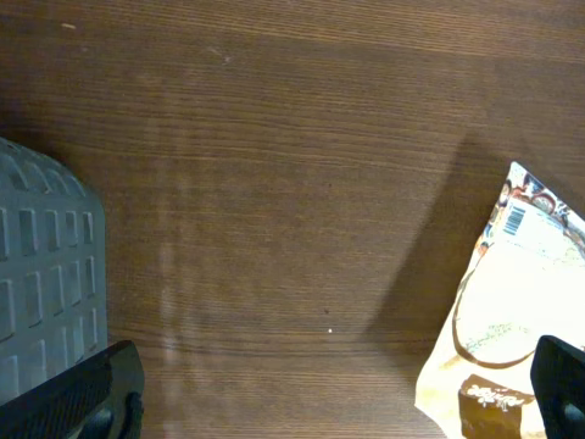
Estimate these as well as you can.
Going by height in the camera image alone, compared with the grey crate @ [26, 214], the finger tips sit lower.
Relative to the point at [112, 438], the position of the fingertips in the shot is higher.
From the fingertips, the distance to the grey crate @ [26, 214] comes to 8.3 inches.
